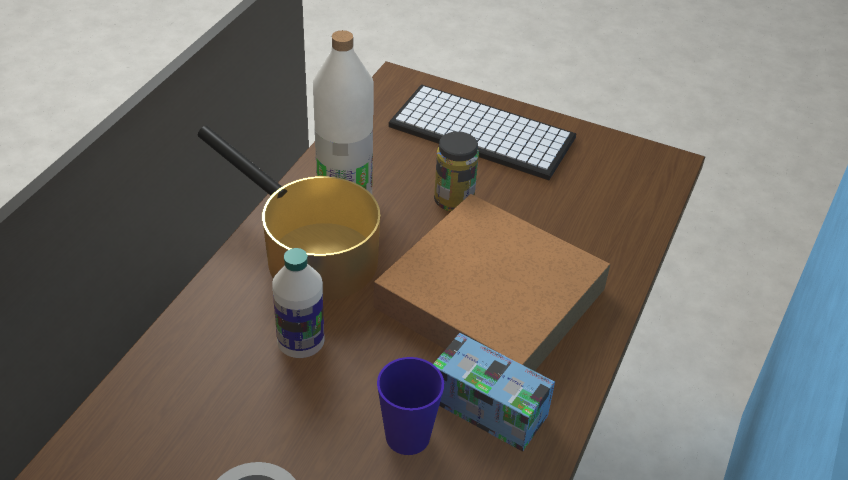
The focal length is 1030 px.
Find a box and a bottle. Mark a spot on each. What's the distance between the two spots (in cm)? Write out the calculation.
Box: at (493, 391), depth ≈ 129.3 cm
Bottle: at (344, 115), depth ≈ 147.6 cm
Difference in the image plane ≈ 42.1 cm
Depth difference = 147.6 - 129.3 = 18.3 cm
Distance = √(difference in the image plane² + depth difference²) = √(42.1² + 18.3²) = 45.9 cm
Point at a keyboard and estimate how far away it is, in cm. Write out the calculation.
Location: (490, 129)
Edge pixels: (404, 104), (563, 157)
Apparent size = √((563 - 404)² + (157 - 104)²) = 168 px
True size ≈ 30.0 cm
Distance from the camera = focal length · true size / apparent size = 1030 · 30.0 / 168 = 183.9 cm
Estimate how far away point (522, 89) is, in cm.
296.6
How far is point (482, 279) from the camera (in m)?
1.461
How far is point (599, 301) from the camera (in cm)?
151.5
